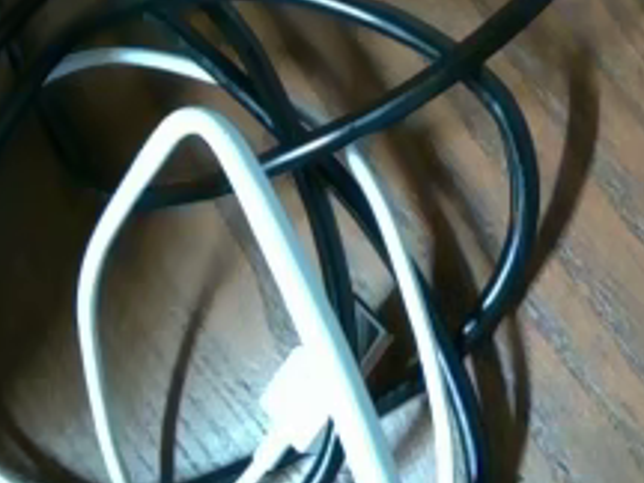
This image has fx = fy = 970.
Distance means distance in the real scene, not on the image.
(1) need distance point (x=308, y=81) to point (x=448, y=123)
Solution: 1.1 inches
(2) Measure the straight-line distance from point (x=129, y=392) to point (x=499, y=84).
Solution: 3.7 inches
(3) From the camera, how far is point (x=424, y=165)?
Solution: 6.9 inches
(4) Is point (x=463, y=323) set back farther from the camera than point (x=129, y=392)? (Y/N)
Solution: N
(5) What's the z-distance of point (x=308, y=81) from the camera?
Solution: 7.3 inches
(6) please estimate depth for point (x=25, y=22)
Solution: 8.3 inches
